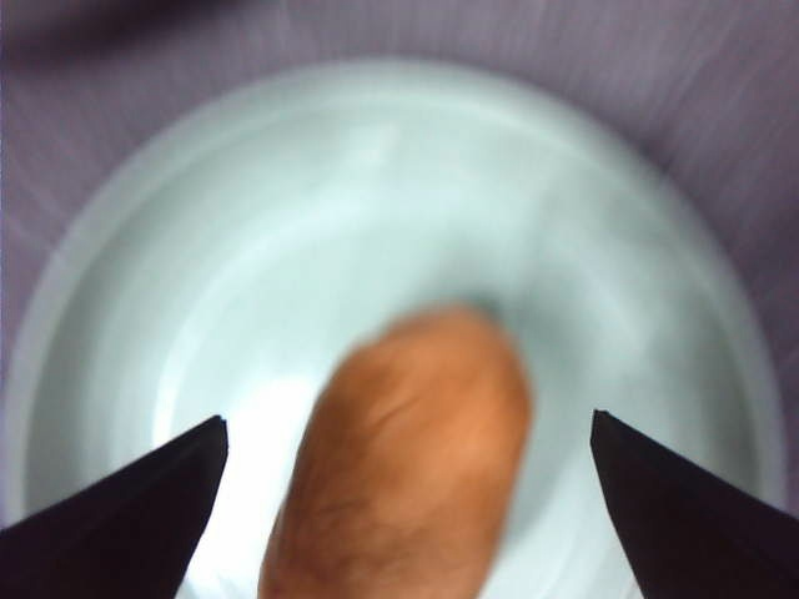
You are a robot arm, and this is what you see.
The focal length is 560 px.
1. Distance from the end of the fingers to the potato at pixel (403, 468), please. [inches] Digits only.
0.8
